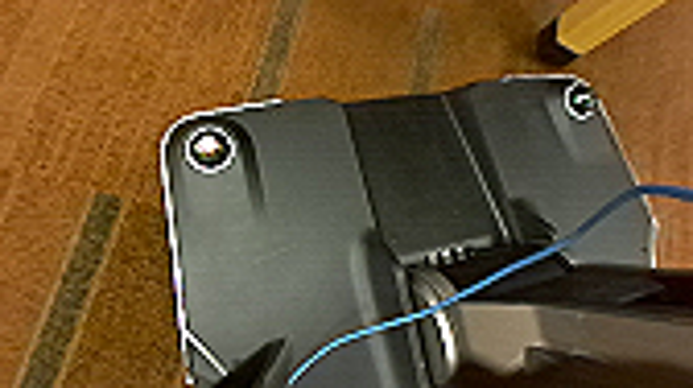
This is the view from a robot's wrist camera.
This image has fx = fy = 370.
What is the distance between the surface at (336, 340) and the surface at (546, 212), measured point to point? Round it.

33 cm

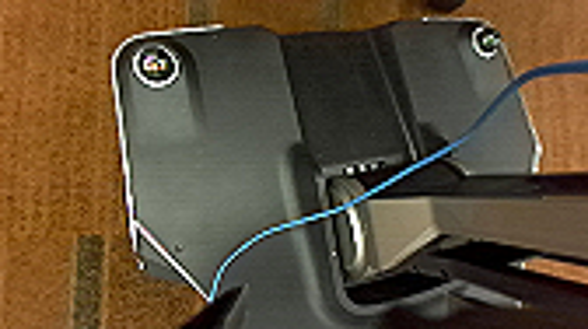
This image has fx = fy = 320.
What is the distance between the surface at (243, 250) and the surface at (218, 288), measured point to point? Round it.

6 cm

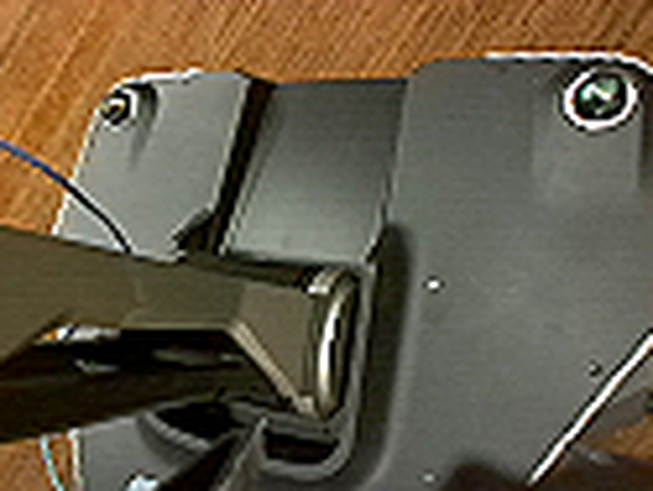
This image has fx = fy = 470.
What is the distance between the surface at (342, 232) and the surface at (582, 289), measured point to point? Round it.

23 cm

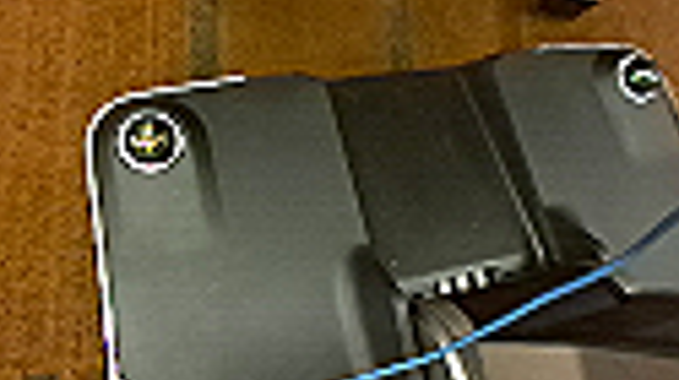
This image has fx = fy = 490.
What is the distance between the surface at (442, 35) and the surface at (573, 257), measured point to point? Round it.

52 cm

